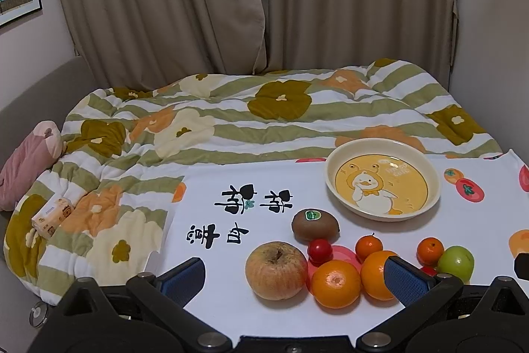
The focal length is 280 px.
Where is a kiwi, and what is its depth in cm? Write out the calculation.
Location: (315, 224)
Opposite edges: (291, 225), (339, 225)
Span in pixels = 339 − 291 = 48 px
Actual span ≈ 6.5 cm
Depth = focal length × actual span / span in pixels = 280 × 6.5 / 48 = 37.9 cm
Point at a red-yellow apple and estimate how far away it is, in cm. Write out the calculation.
Location: (276, 270)
Opposite edges: (245, 271), (307, 271)
Span in pixels = 307 − 245 = 62 px
Actual span ≈ 7.1 cm
Depth = focal length × actual span / span in pixels = 280 × 7.1 / 62 = 32.1 cm
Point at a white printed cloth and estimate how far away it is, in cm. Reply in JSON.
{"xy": [261, 314], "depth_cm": 31.8}
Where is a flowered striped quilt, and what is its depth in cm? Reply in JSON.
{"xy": [224, 116], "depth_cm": 101.3}
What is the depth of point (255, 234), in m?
0.409
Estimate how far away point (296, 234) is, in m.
0.382
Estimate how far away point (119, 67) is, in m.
1.277
